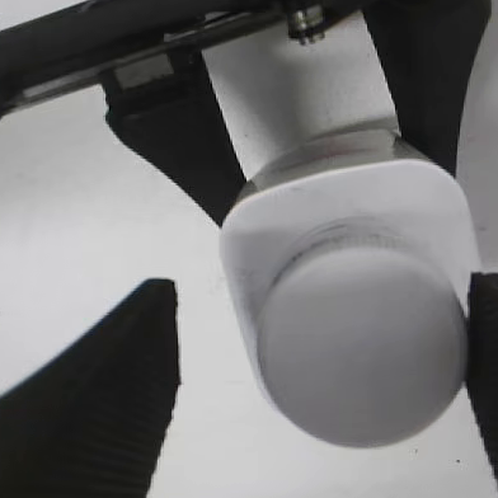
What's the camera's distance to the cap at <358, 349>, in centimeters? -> 10.9 cm
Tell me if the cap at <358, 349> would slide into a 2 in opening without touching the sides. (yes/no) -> yes
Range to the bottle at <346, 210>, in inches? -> 5.2 in
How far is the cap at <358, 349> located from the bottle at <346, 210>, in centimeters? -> 3.4 cm
